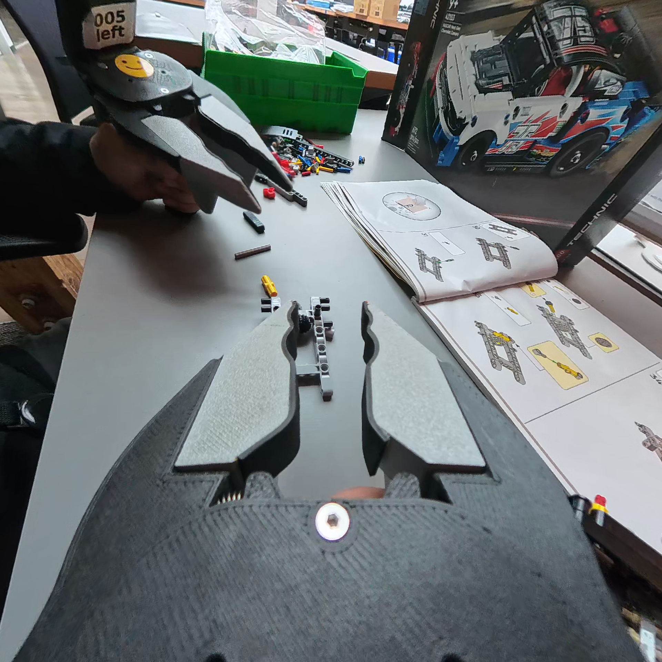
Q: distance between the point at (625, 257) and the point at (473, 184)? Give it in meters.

Approximately 0.231 m.

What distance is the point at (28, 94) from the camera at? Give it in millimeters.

It's 2530 mm away.

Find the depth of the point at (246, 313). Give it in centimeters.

Around 23.5 cm.

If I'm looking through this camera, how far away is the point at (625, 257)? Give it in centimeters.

That's 38.6 cm.

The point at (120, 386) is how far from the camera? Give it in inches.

Close to 7.1 in.

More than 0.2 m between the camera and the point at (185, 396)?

no

